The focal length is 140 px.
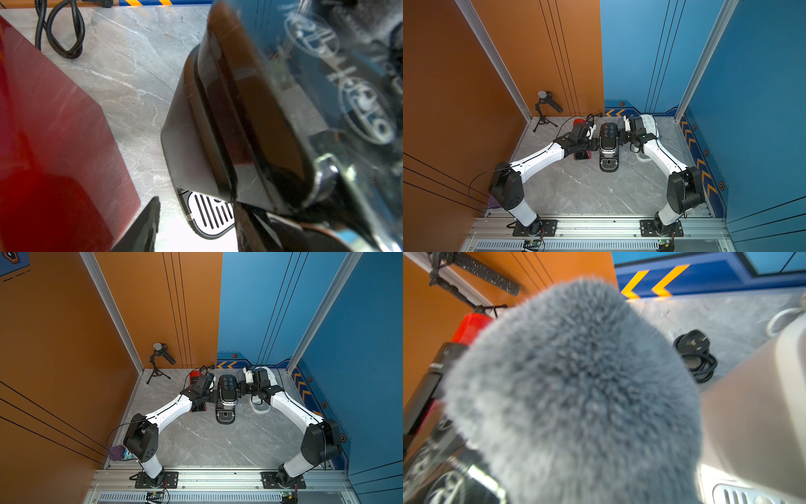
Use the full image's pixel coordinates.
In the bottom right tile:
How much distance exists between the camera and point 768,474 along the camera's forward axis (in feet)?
0.315

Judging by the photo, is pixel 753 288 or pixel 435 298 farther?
pixel 435 298

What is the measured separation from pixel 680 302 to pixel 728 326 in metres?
0.113

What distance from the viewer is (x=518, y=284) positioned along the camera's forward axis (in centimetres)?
47.8

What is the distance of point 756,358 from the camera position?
0.114 m

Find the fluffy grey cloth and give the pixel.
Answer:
[573, 394]

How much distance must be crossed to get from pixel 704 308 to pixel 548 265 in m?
0.407

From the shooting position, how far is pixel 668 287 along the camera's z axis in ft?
1.184

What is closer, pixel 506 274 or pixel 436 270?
pixel 436 270

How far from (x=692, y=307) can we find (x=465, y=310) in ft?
2.721

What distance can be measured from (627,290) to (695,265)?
0.158 metres

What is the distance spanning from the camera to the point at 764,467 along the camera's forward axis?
0.323 ft

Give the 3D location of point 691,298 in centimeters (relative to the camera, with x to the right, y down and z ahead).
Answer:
(21.6, -17.0, 33.4)

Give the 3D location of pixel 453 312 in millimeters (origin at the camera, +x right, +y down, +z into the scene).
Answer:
(-581, -230, 560)

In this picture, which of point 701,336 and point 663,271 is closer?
point 701,336

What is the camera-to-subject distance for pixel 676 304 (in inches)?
13.40

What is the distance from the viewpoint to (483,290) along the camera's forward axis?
1.842 ft

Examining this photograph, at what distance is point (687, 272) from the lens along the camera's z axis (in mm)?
321
